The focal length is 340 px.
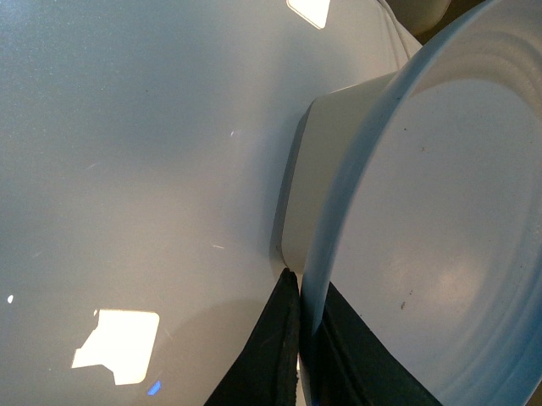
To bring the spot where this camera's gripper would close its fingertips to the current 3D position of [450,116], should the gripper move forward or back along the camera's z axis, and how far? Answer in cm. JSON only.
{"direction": "forward", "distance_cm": 2.9}

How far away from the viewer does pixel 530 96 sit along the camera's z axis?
0.15m

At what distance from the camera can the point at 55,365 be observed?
294 millimetres

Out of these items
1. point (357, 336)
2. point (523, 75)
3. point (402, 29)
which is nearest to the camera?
point (357, 336)

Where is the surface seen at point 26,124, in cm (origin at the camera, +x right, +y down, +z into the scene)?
(-20.4, -7.0, 28.0)

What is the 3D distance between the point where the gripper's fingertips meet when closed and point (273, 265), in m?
0.33

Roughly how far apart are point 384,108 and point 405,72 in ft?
0.04

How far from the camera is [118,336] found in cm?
32.4

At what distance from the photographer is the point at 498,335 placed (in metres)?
0.19

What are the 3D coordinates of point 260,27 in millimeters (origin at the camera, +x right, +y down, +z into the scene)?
(-13, -226, 420)

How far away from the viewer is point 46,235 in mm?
289

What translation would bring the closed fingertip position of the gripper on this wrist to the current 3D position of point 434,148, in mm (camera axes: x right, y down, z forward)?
(55, -45, 29)

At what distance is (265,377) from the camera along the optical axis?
0.205 feet

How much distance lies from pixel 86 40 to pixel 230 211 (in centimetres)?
21.9

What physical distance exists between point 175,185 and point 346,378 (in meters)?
0.32

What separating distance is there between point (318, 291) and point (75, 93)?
314 mm

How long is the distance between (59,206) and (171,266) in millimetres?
119

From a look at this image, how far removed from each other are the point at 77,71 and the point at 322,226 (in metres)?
0.32

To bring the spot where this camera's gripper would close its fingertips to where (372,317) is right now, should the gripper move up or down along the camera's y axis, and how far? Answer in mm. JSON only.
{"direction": "down", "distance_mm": 22}

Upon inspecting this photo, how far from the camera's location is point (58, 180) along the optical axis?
29.5 cm

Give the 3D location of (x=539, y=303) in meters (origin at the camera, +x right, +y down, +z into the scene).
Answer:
(0.154, 0.055, 0.193)

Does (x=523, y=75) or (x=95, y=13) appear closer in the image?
(x=523, y=75)

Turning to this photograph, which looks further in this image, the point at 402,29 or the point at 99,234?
the point at 402,29

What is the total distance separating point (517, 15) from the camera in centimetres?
10.8

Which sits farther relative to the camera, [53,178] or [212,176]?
[212,176]

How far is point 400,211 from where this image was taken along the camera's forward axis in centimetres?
12.8

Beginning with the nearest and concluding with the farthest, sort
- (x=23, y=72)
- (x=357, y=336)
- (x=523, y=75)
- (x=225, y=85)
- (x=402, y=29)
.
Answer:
(x=357, y=336)
(x=523, y=75)
(x=23, y=72)
(x=225, y=85)
(x=402, y=29)
